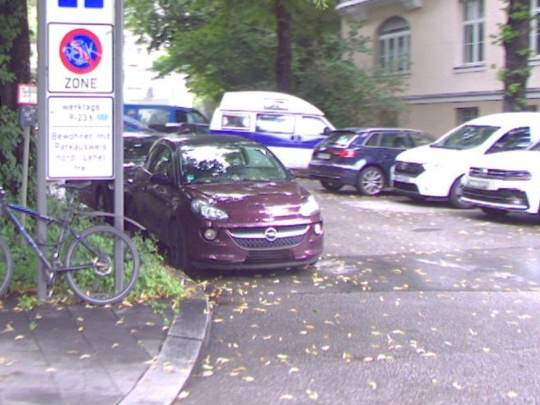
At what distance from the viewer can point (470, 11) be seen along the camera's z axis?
103 feet

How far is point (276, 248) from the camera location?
8.89 metres

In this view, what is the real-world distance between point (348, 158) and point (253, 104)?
6.58 meters

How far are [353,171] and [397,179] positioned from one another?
3.65 ft

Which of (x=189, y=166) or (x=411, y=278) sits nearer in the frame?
(x=411, y=278)

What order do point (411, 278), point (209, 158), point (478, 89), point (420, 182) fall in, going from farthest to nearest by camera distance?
point (478, 89) → point (420, 182) → point (209, 158) → point (411, 278)

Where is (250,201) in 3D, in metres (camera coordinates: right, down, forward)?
(-0.23, -0.01, 8.98)

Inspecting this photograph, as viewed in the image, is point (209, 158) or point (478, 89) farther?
point (478, 89)

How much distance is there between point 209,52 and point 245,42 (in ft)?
5.27

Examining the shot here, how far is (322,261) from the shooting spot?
990 cm

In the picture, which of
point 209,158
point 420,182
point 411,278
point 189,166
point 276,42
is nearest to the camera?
point 411,278

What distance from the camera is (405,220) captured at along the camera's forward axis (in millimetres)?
13714

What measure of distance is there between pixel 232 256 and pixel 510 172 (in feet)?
21.0

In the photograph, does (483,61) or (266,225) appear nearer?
(266,225)

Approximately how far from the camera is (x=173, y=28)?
129 feet

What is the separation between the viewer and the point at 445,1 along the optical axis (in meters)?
31.8

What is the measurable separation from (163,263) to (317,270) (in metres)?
1.79

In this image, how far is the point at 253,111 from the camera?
77.3 feet

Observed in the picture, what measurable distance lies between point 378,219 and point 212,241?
5398mm

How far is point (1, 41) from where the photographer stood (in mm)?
8975

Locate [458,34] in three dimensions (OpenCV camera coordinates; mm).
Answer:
(6706, -5939, 31274)

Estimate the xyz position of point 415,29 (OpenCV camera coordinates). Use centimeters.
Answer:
(558, -661, 3343)

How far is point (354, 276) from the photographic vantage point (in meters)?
8.88
